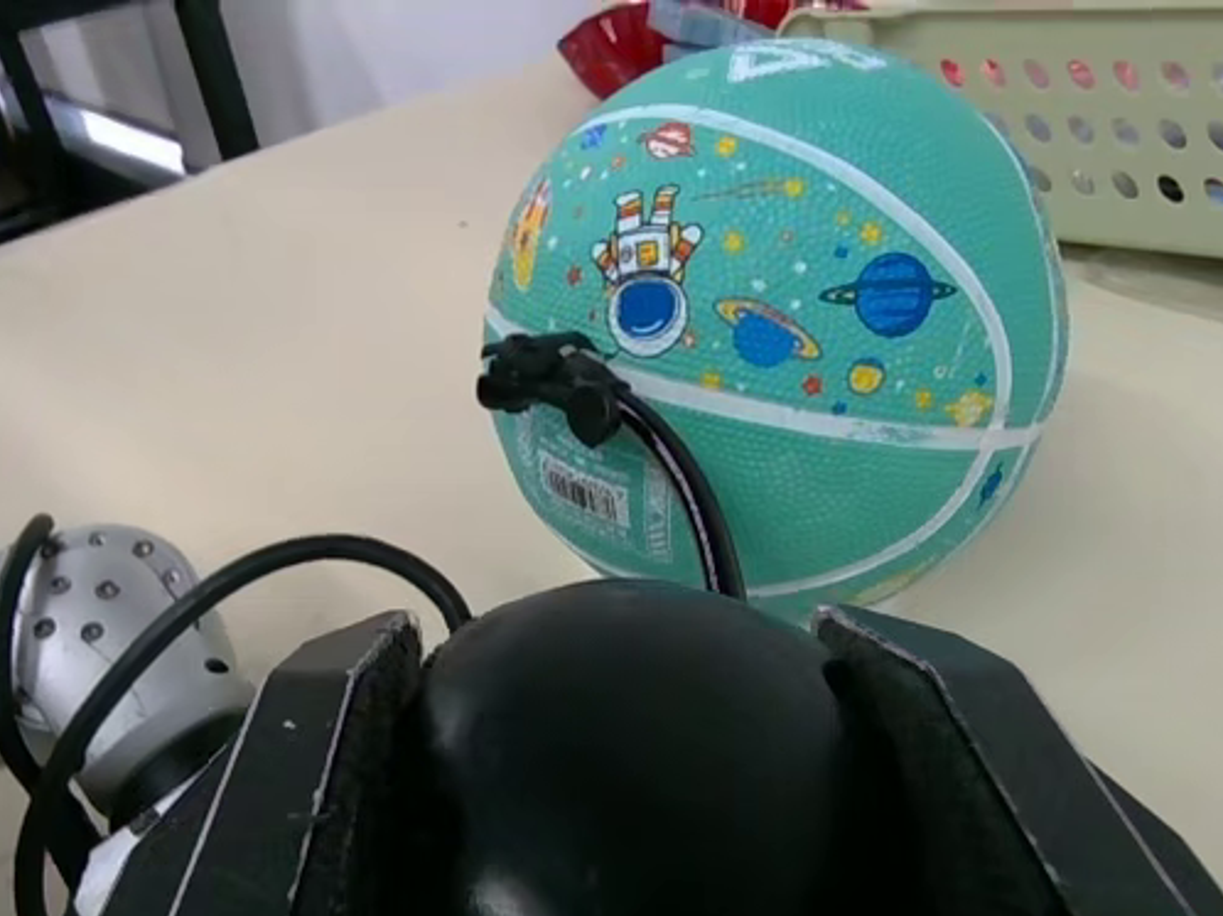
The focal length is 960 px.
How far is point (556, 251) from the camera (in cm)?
22.8
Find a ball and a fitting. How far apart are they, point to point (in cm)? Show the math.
Ball: at (796, 320), depth ≈ 20.2 cm
Fitting: at (539, 381), depth ≈ 20.9 cm
Gap in the image plane ≈ 5.6 cm
Depth gap = 20.9 - 20.2 = 0.7 cm
Total distance = √(gap in the image plane² + depth gap²) = √(5.6² + 0.7²) = 5.6 cm
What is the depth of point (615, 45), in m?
0.706
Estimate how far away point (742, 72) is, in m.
0.216
